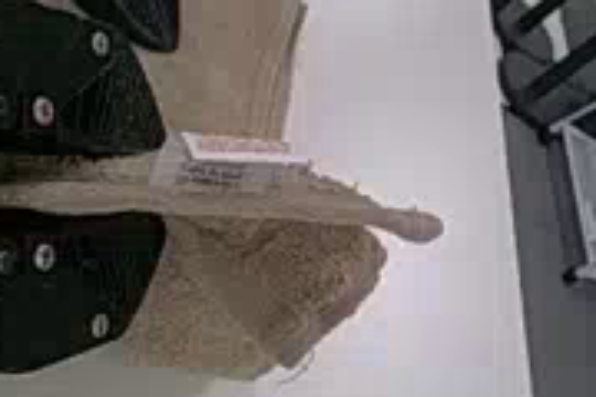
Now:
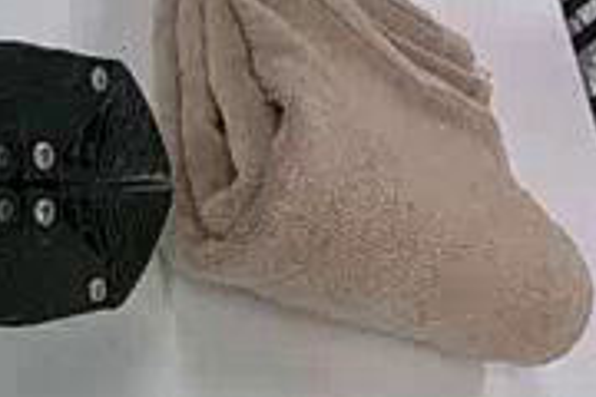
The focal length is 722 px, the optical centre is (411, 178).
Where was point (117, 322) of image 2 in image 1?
out of view
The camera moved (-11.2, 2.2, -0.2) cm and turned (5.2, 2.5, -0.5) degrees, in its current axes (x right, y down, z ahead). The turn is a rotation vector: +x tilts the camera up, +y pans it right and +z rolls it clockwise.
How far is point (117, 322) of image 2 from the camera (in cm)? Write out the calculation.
In image 1: out of view, so can't triangulate
Depth ~ 22.8 cm
